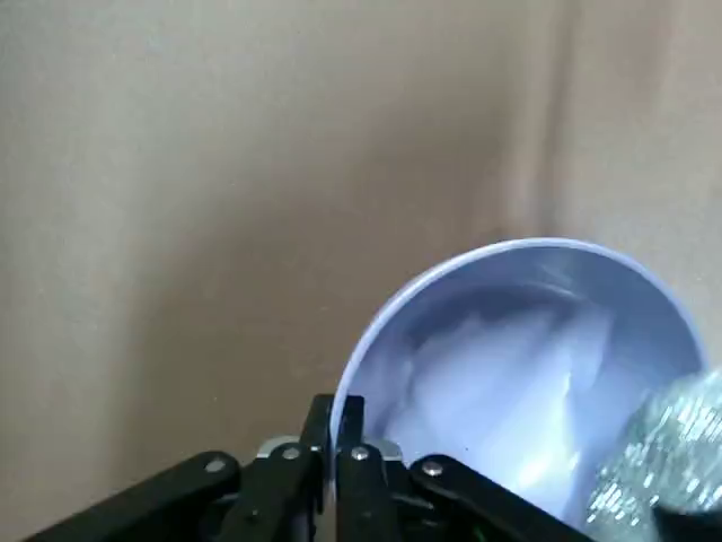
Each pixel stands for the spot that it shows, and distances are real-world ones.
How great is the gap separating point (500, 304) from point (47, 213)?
0.18 metres

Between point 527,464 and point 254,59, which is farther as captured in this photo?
point 527,464

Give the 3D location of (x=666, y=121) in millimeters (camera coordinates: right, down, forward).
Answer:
(134, -69, 192)

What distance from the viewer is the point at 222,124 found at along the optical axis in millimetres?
171

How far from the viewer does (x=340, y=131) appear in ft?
0.58

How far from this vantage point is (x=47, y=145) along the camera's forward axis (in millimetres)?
165

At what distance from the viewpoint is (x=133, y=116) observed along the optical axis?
167 millimetres

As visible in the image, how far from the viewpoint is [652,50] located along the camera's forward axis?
186 mm

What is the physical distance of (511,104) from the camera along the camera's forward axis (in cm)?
18.3

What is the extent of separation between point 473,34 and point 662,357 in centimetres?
14.7

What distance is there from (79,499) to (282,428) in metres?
0.09

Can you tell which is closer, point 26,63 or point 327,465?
point 327,465

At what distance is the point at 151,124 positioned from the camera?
0.551ft

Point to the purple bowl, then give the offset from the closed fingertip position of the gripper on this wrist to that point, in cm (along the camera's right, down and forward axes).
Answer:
(530,360), offset (7.9, -1.5, 2.8)

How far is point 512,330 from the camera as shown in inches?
7.09

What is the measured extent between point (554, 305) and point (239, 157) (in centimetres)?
13.9

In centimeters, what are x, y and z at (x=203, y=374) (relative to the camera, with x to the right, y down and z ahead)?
(-6.8, 4.1, 18.6)

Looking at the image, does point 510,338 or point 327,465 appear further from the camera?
point 510,338
